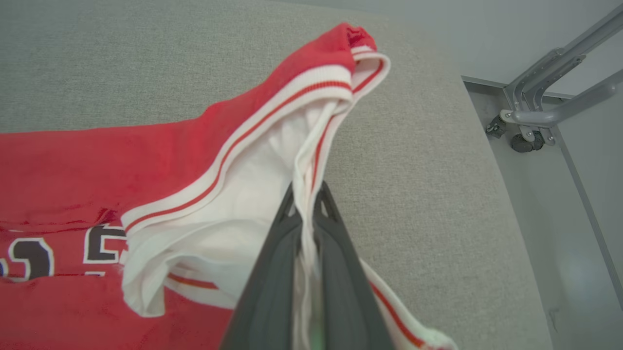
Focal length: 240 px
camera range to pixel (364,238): 18.7 cm
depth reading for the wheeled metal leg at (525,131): 72.8 cm
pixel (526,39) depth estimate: 60.3 cm
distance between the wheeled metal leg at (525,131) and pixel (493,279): 77.9 cm
